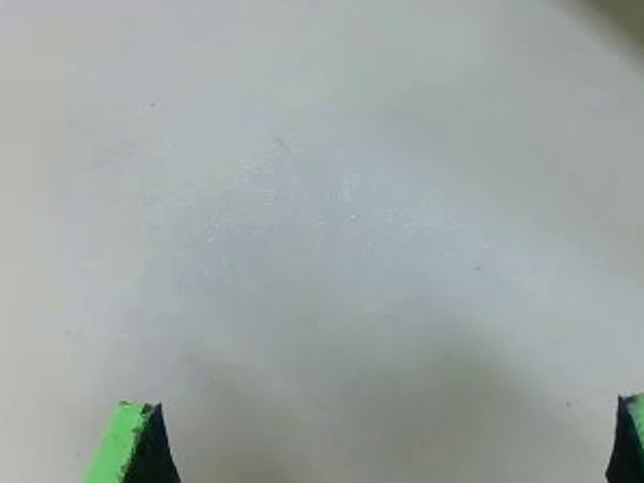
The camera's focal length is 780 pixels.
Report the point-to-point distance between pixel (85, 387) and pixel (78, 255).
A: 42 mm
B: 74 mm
A
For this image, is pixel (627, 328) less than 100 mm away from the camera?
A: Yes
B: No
B
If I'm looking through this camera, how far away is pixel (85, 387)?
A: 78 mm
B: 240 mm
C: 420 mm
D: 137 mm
B
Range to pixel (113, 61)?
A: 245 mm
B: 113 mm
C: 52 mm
A
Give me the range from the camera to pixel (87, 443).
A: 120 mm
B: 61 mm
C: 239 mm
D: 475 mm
C
